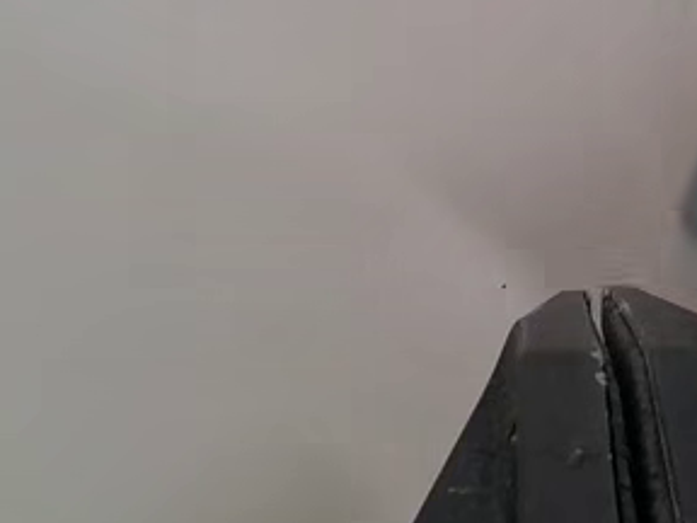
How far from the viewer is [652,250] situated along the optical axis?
0.530 ft

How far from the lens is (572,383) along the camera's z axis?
7.1cm

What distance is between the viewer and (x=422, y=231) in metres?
0.169

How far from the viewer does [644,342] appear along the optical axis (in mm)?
76

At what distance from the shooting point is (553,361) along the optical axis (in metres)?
0.074

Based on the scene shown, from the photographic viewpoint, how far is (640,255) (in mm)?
162

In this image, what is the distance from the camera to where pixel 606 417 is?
0.068 m

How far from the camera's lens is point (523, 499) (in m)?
0.062
